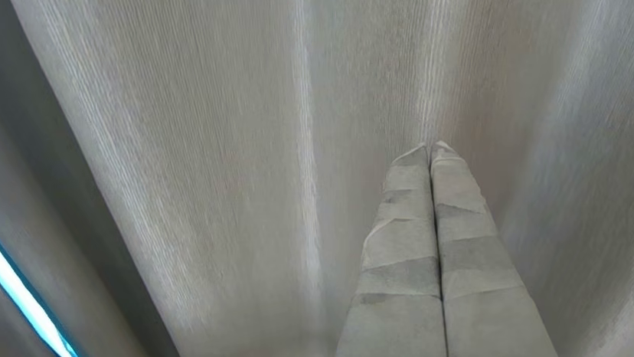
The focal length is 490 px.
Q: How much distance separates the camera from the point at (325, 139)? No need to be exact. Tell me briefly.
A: About 503 mm.
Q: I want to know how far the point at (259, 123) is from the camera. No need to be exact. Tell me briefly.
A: Maybe 493 mm.
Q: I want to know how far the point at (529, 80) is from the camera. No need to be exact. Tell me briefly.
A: Close to 425 mm.
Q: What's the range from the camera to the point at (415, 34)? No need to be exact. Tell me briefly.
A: About 408 mm from the camera.
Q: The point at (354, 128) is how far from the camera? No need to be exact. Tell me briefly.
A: Its depth is about 488 mm.
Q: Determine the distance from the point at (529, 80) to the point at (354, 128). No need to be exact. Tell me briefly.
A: That's roughly 171 mm.
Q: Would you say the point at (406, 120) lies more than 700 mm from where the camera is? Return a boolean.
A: false
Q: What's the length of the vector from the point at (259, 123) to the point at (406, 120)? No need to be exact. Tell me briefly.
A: They're about 142 mm apart.
